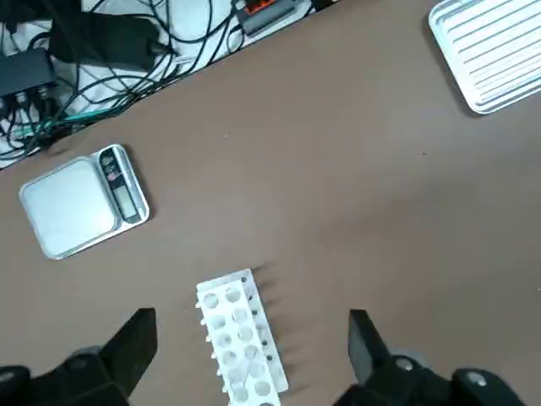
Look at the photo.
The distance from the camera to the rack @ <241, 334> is 47.9 centimeters.
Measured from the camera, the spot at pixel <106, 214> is 56.7 centimeters away.
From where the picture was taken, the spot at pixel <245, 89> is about 57.0 centimeters away.
